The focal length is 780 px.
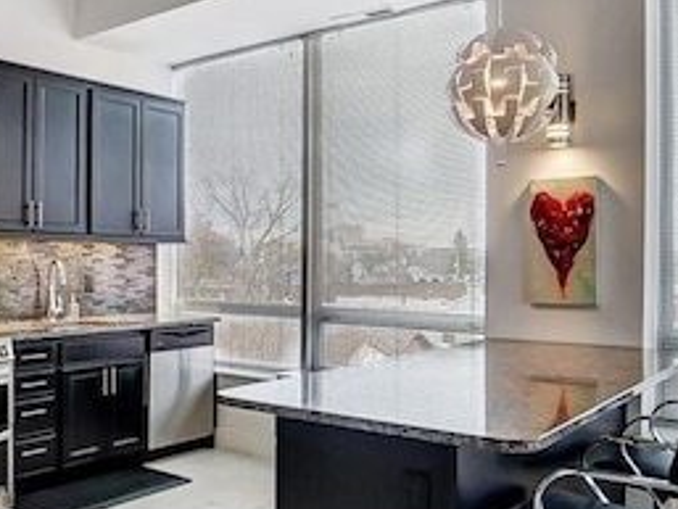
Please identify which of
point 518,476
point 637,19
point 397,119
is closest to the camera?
point 518,476

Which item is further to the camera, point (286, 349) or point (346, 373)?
point (286, 349)

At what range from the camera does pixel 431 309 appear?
16.3 ft

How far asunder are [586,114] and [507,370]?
1.55m

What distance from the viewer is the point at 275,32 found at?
530 centimetres

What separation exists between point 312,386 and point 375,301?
2.48 m

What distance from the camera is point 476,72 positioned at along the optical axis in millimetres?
3054

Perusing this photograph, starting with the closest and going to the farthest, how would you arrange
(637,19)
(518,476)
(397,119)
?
(518,476), (637,19), (397,119)

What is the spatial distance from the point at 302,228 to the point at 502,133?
2.48 meters

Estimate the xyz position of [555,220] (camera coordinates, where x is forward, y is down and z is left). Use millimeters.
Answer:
(4151, -169, -1024)

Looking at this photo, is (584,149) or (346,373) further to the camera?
(584,149)

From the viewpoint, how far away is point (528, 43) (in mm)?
3033

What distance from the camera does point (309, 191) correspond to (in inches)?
211

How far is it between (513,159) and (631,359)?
1.21 m

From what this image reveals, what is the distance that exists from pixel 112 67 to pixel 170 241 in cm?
134

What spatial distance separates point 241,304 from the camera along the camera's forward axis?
5.71 m

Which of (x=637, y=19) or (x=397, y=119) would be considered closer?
(x=637, y=19)

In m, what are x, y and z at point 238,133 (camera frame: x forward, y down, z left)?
(5.71, -0.89, 0.76)

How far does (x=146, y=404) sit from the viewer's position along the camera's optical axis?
16.2ft

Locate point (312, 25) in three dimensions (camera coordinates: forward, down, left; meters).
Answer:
(5.18, -1.50, 0.20)

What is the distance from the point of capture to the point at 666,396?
4210 millimetres

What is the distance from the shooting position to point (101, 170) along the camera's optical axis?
5071mm

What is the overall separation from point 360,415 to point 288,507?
0.66 m
